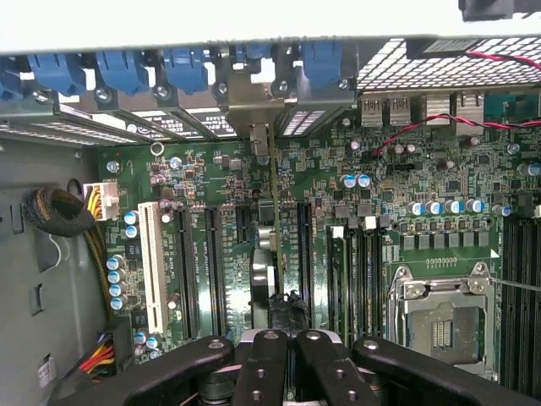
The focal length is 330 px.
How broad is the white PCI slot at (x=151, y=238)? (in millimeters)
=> 13 millimeters
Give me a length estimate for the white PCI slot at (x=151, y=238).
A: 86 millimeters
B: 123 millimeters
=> A
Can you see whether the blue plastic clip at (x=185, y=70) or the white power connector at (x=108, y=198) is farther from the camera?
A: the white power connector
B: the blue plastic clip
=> A
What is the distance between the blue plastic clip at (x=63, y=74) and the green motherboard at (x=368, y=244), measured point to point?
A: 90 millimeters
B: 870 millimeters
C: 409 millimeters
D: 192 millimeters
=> D
